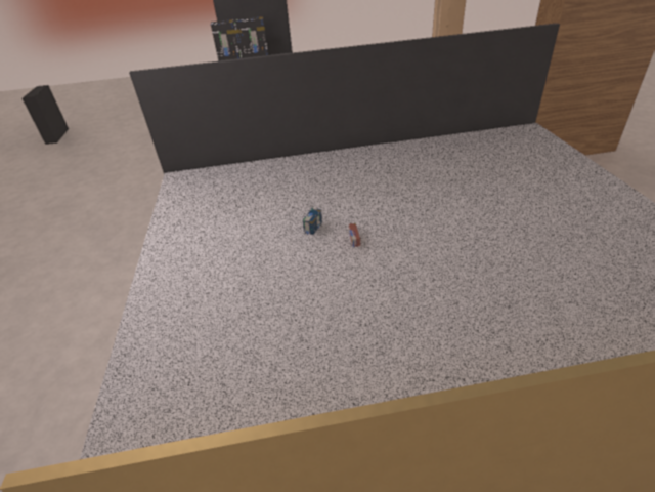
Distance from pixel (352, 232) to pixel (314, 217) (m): 0.117 m
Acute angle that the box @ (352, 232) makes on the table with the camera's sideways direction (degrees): 84°
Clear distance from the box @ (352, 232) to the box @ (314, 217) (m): 0.089 m
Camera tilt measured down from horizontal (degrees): 38°
